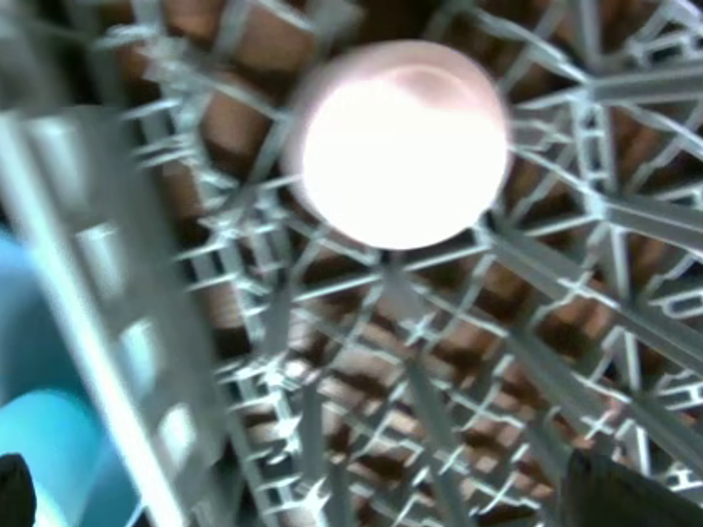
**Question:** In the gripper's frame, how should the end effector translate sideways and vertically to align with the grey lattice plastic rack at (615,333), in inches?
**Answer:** right by 6.3 inches and down by 2.1 inches

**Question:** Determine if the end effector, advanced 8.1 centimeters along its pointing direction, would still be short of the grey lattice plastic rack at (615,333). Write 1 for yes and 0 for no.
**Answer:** 1

